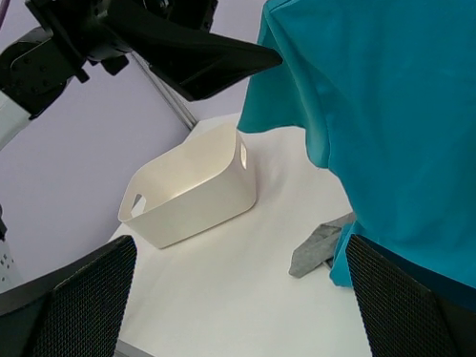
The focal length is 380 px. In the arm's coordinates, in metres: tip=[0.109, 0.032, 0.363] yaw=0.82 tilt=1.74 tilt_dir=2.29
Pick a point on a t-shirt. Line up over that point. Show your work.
T-shirt: at (409, 103)
Going straight down, the gripper lands: below the image
Error right in the image ≈ 0.100 m
Error up in the image ≈ 0.144 m
Image right, in the arm's axes = (cos(yaw), sin(yaw)) = (cos(0.82), sin(0.82)) = (0.682, 0.731)
Image up, in the arm's axes = (-sin(yaw), cos(yaw)) = (-0.731, 0.682)
Move = error right × image right + error up × image up = 0.100 × (0.682, 0.731) + 0.144 × (-0.731, 0.682) = (-0.037, 0.171) m
New position = tip + move = (0.109, 0.032) + (-0.037, 0.171) = (0.072, 0.203) m
Length of the move = √((-0.037)² + 0.171²) = 0.175 m
Lined up already (within 0.02 m)? 0.175 ≥ 0.02, so no
